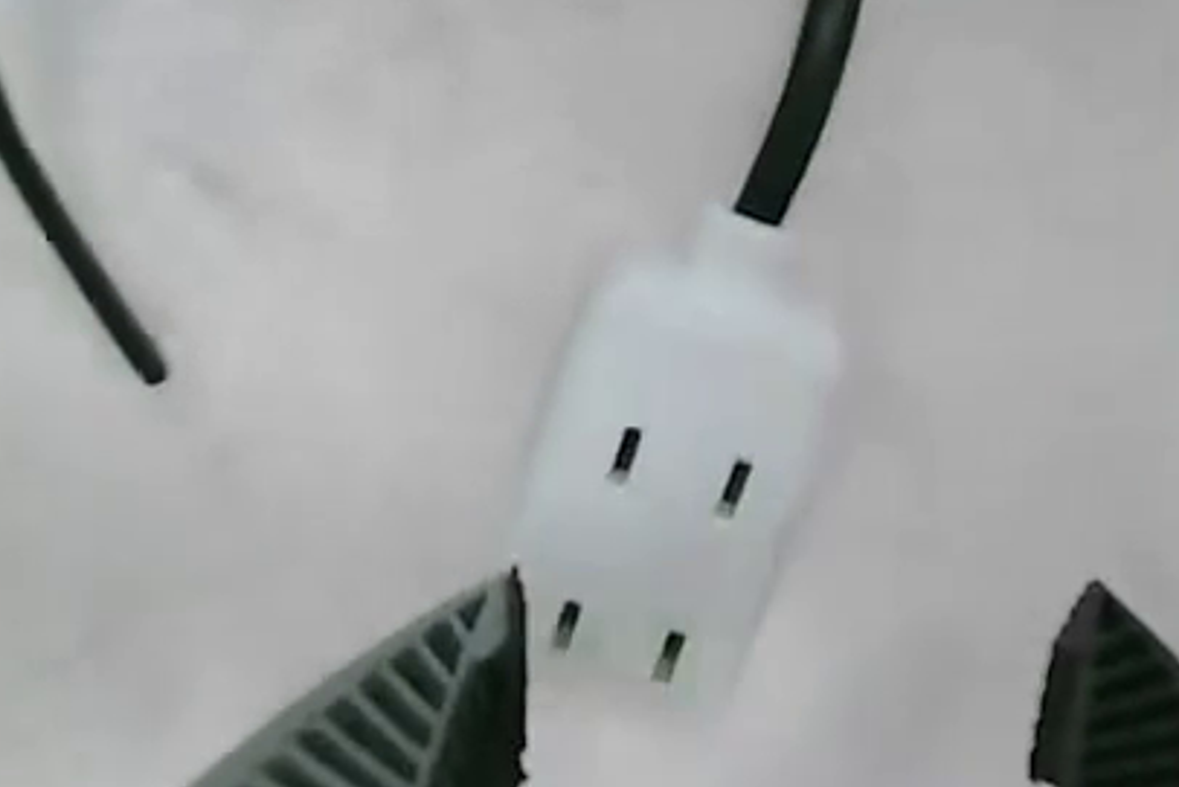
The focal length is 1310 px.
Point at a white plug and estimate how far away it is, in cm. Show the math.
Position in the image: (672, 466)
Endpoints: (546, 416), (802, 501)
Apparent size = √((802 − 546)² + (501 − 416)²) = 270 px
Real size ≈ 3.4 cm
Distance from the camera = focal length × real size / apparent size = 1310 × 3.4 / 270 = 16.5 cm
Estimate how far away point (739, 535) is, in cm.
16.6
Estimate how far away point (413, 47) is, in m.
0.144
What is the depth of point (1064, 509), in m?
0.165
